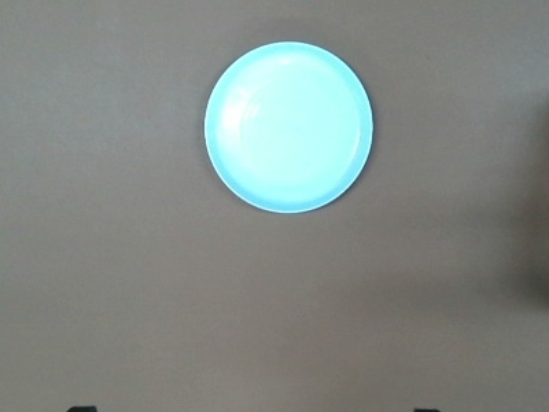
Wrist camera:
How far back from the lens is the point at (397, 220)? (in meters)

about 0.611 meters

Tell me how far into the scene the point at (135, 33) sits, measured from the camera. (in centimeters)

about 60.9 centimeters

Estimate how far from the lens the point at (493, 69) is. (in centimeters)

about 58.7 centimeters

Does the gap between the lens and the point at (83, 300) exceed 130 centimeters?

nope

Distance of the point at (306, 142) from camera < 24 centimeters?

nope

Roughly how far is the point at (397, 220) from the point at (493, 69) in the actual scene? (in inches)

about 7.7 inches

